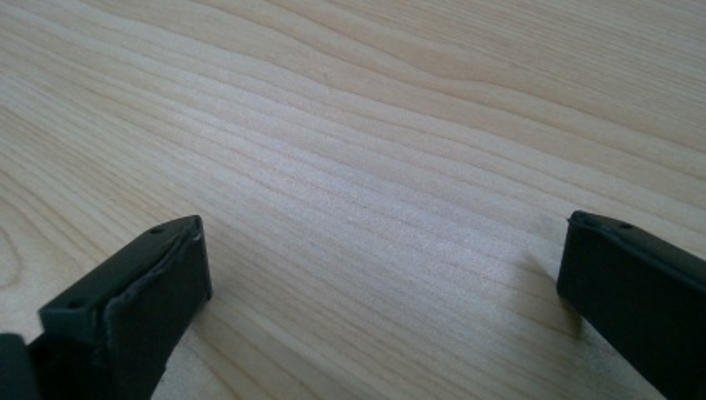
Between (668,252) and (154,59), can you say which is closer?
(668,252)

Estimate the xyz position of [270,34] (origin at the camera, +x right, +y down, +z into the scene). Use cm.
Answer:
(-3.3, -6.7, 14.5)

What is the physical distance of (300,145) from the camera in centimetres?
12.2

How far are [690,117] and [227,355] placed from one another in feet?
0.561

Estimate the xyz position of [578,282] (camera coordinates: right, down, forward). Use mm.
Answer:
(50, 18, 80)

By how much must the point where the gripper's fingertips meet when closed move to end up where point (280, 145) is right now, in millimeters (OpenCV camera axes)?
(-33, -25, 9)

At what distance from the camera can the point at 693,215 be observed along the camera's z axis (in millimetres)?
112

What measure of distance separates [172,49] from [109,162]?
5.3 centimetres

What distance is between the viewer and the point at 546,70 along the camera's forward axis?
0.137 m

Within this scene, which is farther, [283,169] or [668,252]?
[283,169]

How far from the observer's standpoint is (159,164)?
0.118 meters

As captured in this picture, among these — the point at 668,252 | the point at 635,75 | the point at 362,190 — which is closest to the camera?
the point at 668,252

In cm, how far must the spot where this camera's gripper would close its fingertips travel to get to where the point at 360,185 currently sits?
1.3

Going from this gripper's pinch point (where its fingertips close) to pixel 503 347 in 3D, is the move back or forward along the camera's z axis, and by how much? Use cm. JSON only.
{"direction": "back", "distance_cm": 1.8}

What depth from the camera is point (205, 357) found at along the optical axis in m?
0.093

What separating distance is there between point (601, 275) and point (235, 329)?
8.7cm

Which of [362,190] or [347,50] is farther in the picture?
[347,50]

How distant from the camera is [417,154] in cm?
12.0

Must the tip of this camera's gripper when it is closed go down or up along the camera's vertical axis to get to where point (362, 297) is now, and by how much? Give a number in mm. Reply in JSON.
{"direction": "down", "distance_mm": 21}

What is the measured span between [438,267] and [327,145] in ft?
0.174

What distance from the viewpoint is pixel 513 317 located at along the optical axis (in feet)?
0.321

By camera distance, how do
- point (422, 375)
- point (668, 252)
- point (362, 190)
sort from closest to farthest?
point (668, 252) < point (422, 375) < point (362, 190)

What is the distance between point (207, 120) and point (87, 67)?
5.7cm

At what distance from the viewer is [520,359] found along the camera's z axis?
0.093m

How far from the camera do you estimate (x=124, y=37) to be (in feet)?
0.475

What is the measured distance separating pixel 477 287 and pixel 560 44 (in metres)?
0.107

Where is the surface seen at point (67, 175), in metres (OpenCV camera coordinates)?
(-0.092, -0.008, 0.116)
